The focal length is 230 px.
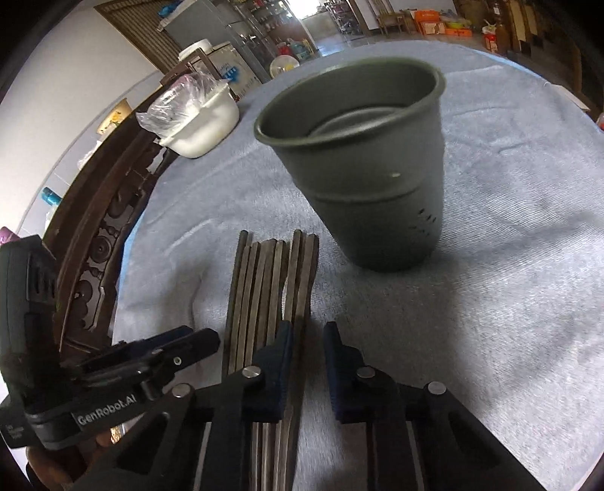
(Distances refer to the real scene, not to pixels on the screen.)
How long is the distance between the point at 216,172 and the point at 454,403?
0.370 metres

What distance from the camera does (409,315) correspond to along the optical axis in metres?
0.119

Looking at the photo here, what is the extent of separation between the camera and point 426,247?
11.7cm

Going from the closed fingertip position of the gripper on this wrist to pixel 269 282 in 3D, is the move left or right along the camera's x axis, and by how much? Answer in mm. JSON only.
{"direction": "left", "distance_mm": 27}

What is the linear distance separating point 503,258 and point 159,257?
377 mm

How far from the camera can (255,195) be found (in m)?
0.234

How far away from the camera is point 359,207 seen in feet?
0.283

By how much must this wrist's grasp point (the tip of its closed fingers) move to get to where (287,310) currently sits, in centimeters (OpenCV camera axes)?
(-1.3, -0.7, 2.5)

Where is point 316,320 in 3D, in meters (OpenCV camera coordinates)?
(0.007, 0.034, 0.144)

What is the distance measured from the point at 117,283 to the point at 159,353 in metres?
0.431

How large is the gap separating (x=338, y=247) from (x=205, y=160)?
1.119 ft

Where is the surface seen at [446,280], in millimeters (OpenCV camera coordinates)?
(82, 8, 117)

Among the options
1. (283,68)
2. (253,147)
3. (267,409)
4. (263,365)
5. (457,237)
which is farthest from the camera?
(283,68)

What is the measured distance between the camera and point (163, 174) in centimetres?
48.1

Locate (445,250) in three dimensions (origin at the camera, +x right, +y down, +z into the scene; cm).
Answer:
(8.6, -1.0, 12.4)

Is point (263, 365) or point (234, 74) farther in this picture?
point (234, 74)

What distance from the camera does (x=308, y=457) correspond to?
105 millimetres

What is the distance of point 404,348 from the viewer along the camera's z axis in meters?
0.113

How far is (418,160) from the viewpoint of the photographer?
0.067m

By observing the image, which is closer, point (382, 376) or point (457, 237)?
point (382, 376)

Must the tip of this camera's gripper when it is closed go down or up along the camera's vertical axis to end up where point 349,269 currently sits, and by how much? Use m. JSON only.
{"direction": "up", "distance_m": 0.034}

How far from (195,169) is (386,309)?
1.316ft

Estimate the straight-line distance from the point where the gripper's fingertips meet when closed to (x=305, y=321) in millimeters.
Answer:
17

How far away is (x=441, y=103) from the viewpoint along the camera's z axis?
0.177 m

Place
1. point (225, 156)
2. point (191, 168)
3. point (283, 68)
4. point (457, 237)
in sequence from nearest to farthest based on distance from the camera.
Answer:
point (457, 237)
point (225, 156)
point (191, 168)
point (283, 68)

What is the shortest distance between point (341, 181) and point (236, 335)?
0.136 metres

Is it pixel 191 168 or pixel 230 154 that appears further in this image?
pixel 191 168
